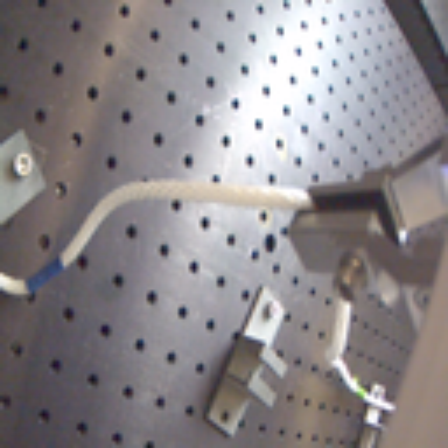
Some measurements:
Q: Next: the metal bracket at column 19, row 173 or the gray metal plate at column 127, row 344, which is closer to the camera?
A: The metal bracket
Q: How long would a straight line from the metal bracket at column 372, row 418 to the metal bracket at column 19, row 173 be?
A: 402 mm
